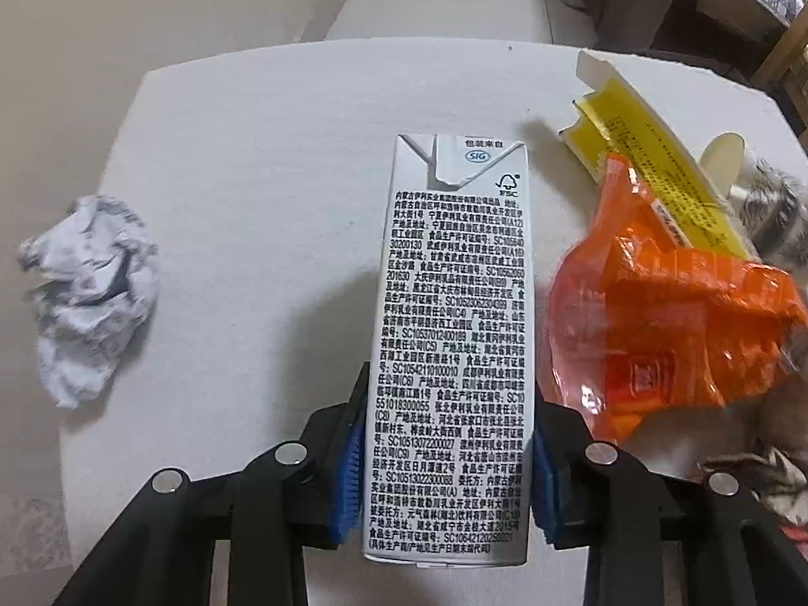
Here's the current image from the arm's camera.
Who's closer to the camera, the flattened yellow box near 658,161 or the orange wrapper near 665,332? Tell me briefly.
It's the orange wrapper.
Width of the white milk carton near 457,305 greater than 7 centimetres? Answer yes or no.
No
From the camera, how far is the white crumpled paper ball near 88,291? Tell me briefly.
The depth is 10.7 centimetres.
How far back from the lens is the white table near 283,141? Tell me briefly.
About 19.5 centimetres from the camera.
